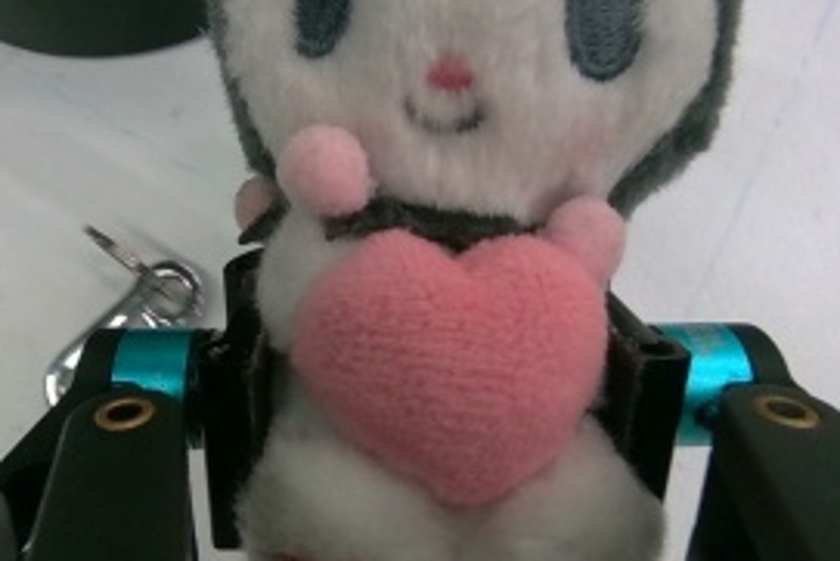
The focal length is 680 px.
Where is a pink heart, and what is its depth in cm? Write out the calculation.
Location: (447, 354)
Edge pixels: (337, 268), (574, 420)
Apparent span = √((574 - 337)² + (420 - 268)²) = 282 px
Actual span ≈ 2.9 cm
Depth = focal length × actual span / apparent span = 680 × 2.9 / 282 = 7.0 cm
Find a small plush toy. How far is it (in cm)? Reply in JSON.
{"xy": [475, 48], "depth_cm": 6.4}
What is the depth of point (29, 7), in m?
0.181
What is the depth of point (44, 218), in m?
0.186
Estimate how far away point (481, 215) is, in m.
0.072
